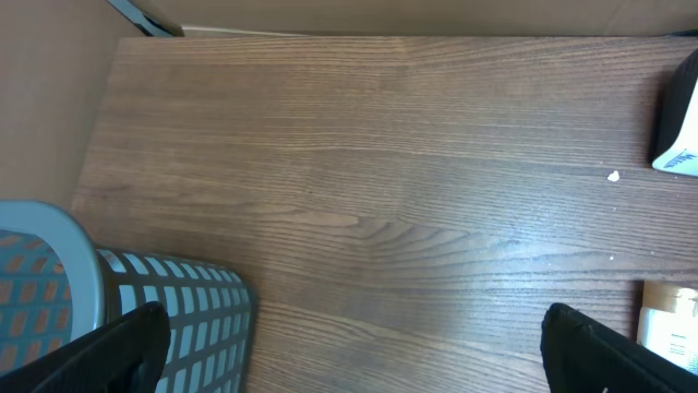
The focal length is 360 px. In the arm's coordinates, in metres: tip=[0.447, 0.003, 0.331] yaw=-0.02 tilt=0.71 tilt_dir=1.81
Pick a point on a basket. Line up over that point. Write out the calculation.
Basket: at (207, 323)
Spot straight below the gripper: (410, 289)
Offset right in the image ~ -0.176 m
Offset up in the image ~ -0.030 m
Image right, in the arm's axes = (cos(yaw), sin(yaw)) = (cos(-0.02), sin(-0.02)) = (1.000, -0.020)
Image up, in the arm's axes = (-sin(yaw), cos(yaw)) = (0.020, 1.000)
Move = offset right * image right + offset up * image up = -0.176 * (1.000, -0.020) + (-0.030) * (0.020, 1.000) = (-0.177, -0.026) m
New position = tip + move = (0.447, 0.003) + (-0.177, -0.026) = (0.270, -0.023) m
Length of the move = sqrt((-0.177)**2 + (-0.026)**2) = 0.179 m
Lined up to begin with (within 0.02 m)? 0.179 >= 0.02, so no
